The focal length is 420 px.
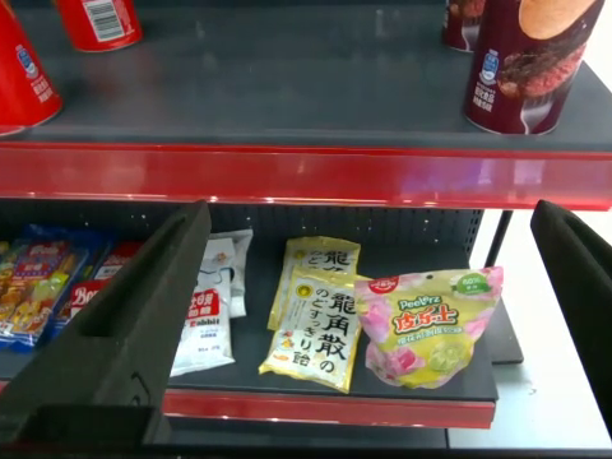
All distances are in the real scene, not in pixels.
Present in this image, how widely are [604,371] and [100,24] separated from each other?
1.559 ft

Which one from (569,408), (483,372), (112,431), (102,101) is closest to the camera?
(112,431)

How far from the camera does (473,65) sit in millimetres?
267

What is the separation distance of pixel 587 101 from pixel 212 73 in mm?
303

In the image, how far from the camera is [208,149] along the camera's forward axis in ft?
0.931

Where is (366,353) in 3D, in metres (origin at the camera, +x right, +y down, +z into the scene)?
(0.093, 0.186, 0.620)

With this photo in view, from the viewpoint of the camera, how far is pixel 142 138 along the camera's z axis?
298mm

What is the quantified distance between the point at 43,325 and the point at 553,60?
75.0 centimetres

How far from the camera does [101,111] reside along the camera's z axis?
12.96 inches

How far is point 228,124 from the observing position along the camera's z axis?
301mm

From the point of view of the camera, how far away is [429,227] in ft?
2.434

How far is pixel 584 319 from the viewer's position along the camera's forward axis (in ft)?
0.308

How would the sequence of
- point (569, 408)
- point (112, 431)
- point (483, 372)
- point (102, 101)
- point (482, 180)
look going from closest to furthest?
point (112, 431), point (482, 180), point (102, 101), point (483, 372), point (569, 408)

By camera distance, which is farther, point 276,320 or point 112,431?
point 276,320

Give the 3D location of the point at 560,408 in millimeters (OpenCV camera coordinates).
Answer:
(671, 472, 1054)

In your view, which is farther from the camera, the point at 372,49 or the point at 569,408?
the point at 569,408

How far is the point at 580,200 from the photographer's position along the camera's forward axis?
271 mm

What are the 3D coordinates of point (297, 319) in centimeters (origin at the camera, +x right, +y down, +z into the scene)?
(-1.0, 13.8, 64.6)

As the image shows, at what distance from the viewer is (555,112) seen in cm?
26.1

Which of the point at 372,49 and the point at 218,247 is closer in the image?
the point at 372,49

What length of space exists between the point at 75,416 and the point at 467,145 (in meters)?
0.258

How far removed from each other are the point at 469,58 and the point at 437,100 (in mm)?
90

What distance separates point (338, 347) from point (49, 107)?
45.9cm
